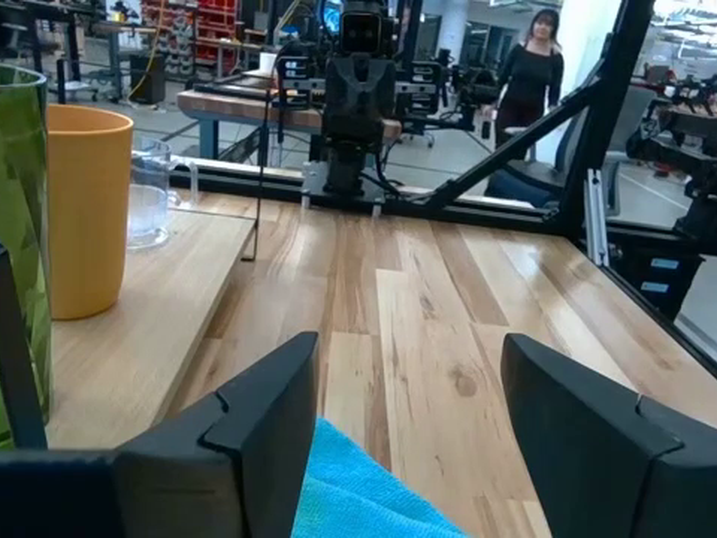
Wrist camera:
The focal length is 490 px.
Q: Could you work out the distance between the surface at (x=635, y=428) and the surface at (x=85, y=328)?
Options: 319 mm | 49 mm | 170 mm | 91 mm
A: 319 mm
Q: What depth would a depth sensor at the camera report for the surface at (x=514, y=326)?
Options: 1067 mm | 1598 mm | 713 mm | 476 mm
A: 476 mm
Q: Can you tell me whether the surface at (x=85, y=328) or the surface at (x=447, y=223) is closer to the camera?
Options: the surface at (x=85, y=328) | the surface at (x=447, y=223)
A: the surface at (x=85, y=328)
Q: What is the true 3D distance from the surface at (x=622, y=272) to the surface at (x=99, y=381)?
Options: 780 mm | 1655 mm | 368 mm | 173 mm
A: 780 mm
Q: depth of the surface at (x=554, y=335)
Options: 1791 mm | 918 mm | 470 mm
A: 470 mm
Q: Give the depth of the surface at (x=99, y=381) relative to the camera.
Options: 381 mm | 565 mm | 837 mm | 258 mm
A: 258 mm
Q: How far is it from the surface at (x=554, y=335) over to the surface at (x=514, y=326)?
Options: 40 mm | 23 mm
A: 40 mm
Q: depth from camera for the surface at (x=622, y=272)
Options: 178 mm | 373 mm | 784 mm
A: 784 mm
